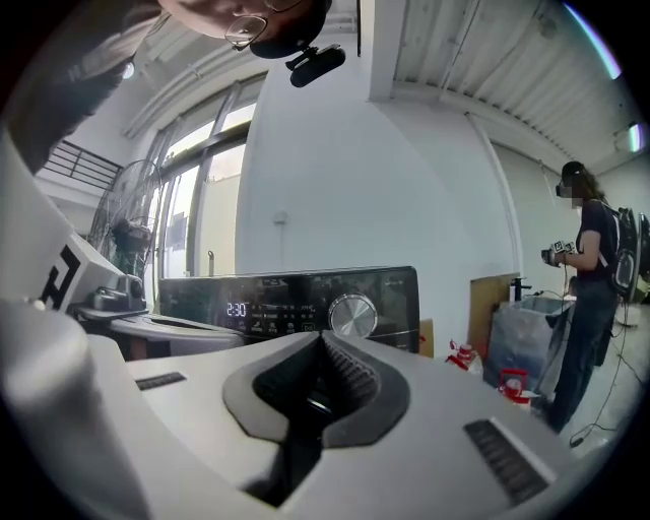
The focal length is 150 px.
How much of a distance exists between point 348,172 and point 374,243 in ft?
1.80

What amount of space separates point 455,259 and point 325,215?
38.15 inches

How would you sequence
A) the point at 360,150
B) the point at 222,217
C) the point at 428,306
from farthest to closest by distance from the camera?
1. the point at 222,217
2. the point at 360,150
3. the point at 428,306

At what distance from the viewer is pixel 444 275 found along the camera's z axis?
90.3 centimetres

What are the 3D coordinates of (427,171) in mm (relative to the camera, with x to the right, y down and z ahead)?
(772, -663, 959)

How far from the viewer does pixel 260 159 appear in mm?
1125

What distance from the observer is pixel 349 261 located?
986 millimetres

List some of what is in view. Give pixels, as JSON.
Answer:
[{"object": "person", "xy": [589, 296]}]

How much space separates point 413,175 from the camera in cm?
96.9

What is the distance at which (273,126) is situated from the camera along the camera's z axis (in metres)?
1.14

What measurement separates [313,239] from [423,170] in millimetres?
984

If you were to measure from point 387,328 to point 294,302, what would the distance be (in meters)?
0.14

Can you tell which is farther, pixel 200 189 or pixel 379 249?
pixel 200 189

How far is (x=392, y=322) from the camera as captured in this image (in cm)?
19.6

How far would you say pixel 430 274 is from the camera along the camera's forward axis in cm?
91.7

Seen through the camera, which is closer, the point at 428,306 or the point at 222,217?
the point at 428,306

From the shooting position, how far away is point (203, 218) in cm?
157.0

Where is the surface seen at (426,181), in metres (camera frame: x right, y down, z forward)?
(0.744, -0.570, 0.956)
